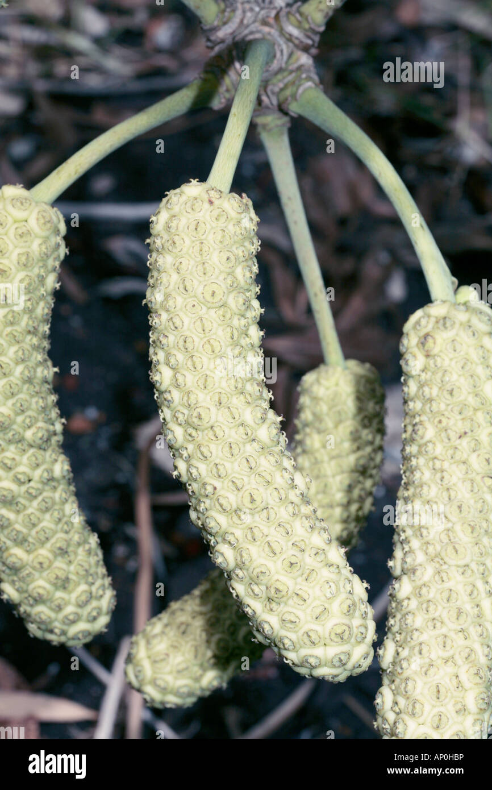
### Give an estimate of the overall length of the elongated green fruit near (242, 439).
0.110 m

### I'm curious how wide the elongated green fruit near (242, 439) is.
0.024 m

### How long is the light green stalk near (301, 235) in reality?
0.068 m

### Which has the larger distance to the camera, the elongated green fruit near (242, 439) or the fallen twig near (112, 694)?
The fallen twig

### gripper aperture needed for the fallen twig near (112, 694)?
0.006 m

